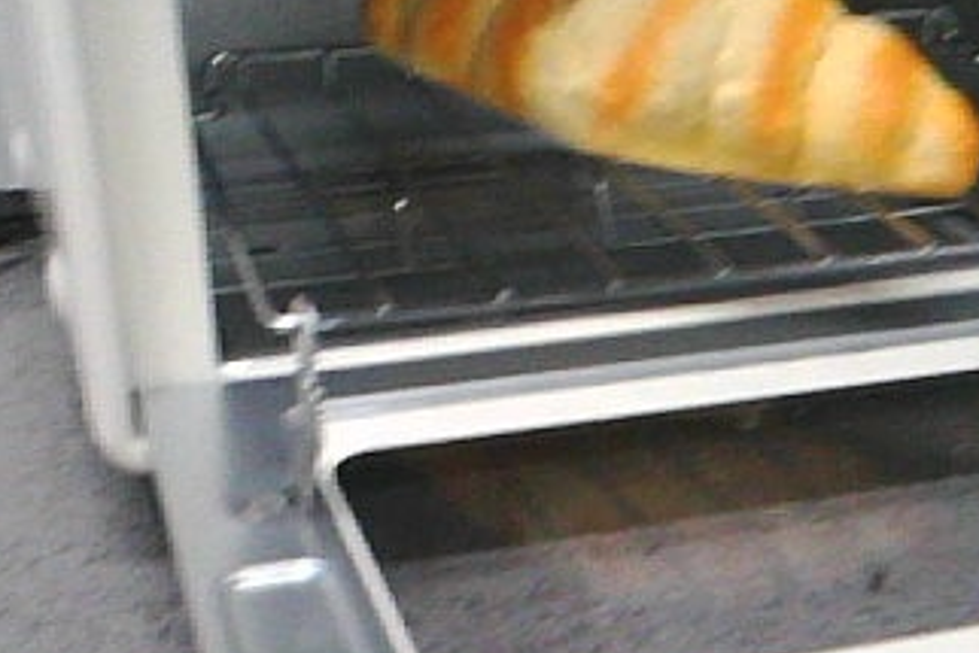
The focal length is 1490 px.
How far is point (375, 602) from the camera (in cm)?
25.3
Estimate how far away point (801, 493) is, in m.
0.358
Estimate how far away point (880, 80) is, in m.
0.322
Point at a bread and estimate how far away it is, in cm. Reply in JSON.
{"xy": [685, 47], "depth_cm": 32.3}
